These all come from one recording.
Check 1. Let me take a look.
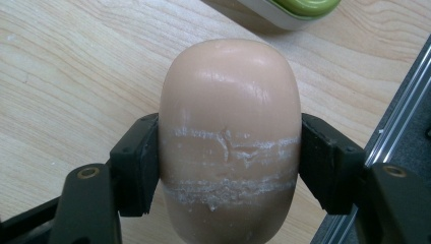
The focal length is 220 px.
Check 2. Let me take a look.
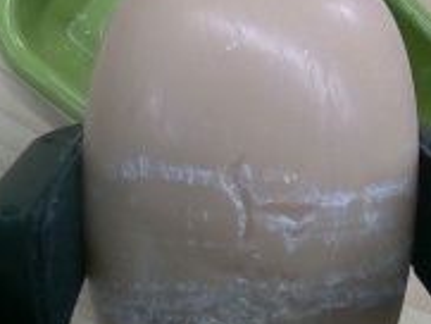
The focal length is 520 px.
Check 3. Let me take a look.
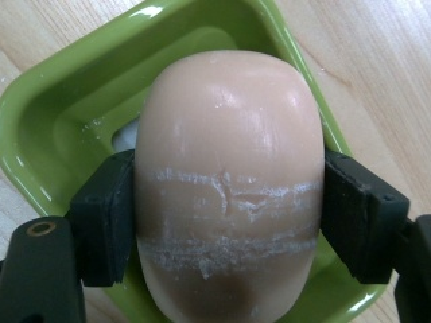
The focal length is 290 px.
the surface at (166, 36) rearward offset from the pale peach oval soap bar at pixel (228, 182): 0.9 inches
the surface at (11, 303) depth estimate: 1.9 inches
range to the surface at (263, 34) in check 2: 2.9 inches
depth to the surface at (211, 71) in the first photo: 2.9 inches
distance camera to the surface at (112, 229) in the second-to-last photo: 3.2 inches
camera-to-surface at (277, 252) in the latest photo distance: 3.1 inches
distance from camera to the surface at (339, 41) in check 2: 3.0 inches
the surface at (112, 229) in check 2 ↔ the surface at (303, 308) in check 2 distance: 1.2 inches
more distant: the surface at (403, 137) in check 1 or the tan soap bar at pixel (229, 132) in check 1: the surface at (403, 137) in check 1
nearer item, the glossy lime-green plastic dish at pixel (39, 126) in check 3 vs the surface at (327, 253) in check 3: the glossy lime-green plastic dish at pixel (39, 126) in check 3
